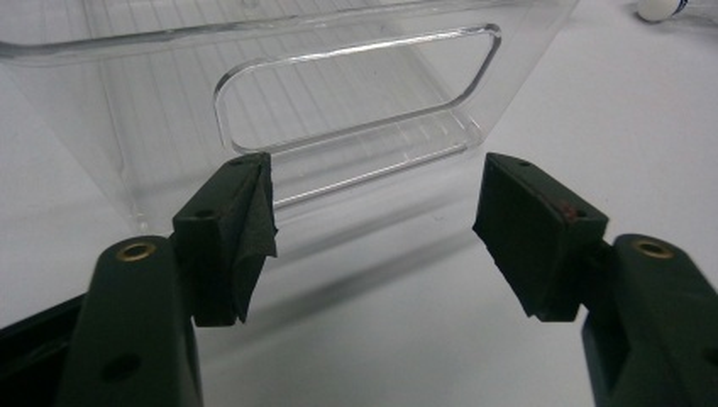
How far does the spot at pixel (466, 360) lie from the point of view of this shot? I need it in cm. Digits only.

12.4

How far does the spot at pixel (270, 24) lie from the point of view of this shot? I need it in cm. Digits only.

6.9

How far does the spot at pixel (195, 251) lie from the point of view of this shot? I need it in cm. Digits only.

7.2

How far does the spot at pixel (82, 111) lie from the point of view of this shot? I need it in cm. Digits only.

7.2

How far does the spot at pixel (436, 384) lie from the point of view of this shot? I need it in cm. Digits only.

11.9

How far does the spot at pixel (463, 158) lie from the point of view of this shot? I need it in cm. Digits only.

17.1

